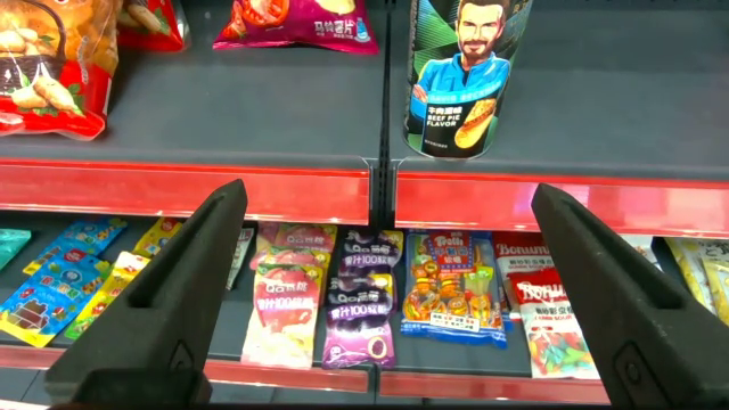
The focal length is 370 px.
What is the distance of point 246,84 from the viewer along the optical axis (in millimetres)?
331

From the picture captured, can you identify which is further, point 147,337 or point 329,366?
point 329,366

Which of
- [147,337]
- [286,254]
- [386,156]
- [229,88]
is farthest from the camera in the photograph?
[286,254]

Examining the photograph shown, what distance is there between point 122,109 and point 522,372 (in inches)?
23.51

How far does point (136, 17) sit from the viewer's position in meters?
0.368

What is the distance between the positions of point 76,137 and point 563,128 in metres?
0.367

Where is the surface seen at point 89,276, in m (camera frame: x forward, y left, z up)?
(0.707, 0.521, -0.126)

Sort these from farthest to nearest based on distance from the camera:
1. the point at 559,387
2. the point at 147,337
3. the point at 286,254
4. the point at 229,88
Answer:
the point at 286,254, the point at 559,387, the point at 229,88, the point at 147,337

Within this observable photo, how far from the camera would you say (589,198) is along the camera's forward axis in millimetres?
242

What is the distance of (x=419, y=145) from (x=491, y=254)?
46.8 centimetres

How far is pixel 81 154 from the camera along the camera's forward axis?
27.3 centimetres

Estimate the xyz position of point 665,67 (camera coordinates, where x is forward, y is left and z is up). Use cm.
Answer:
(34.7, -28.8, 13.6)

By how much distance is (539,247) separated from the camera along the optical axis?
669 millimetres

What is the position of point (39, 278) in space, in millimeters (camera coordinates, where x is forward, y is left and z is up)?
(713, 623, -131)

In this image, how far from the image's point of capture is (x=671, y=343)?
0.070 m

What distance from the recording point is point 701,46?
1.227 ft

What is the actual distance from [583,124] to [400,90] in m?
0.148

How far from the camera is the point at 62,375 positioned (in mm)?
63

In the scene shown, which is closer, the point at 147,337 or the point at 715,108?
the point at 147,337

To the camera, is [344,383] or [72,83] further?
[344,383]

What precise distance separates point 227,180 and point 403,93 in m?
0.161

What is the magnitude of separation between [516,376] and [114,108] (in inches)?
23.53

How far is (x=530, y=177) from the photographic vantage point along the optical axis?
24.3 cm
